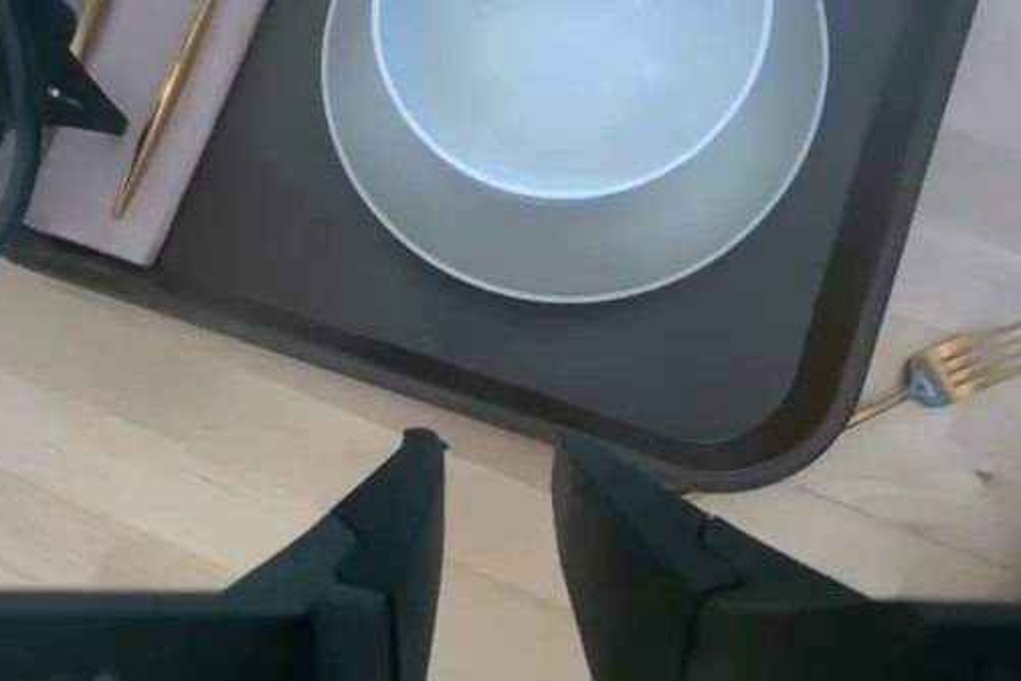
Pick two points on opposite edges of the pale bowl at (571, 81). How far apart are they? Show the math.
Real span ≈ 13.1 cm
Edge pixels: (393, 101), (743, 101)
Span in pixels = 743 - 393 = 350 px
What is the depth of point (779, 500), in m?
0.30
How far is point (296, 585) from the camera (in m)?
0.06
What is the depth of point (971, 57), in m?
0.31
